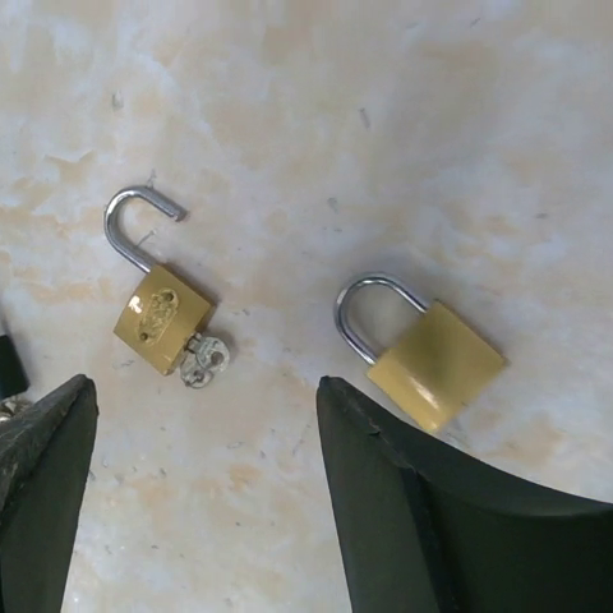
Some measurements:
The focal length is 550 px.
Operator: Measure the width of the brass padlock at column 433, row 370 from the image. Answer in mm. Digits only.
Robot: 35
